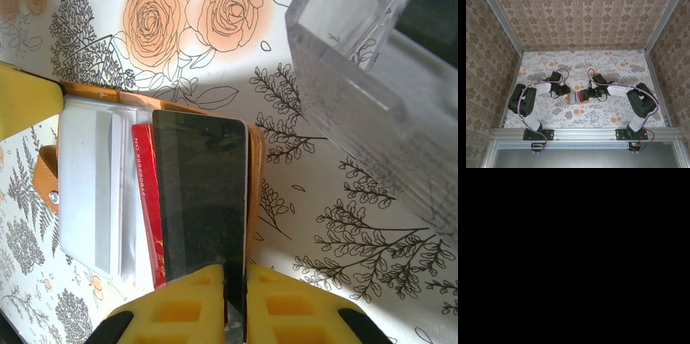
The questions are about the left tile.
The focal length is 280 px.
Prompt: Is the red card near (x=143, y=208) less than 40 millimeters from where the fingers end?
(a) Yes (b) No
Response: b

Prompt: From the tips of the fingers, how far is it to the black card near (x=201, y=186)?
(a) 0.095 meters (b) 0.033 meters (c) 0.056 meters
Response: b

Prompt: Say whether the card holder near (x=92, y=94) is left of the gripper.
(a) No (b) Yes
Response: b

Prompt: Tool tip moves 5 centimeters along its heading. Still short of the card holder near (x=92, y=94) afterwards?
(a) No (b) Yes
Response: b

